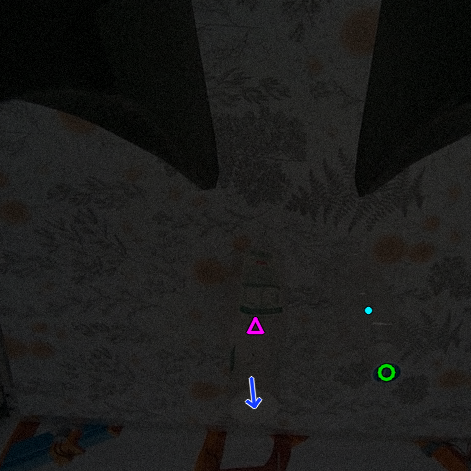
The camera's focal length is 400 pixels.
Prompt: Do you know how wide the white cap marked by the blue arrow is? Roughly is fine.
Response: roughly 4cm

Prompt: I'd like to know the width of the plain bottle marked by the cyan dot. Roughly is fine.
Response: roughly 6cm

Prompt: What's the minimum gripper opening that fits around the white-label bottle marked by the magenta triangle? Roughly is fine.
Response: roughly 6cm

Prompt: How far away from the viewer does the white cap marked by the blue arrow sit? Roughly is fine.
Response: roughly 30cm

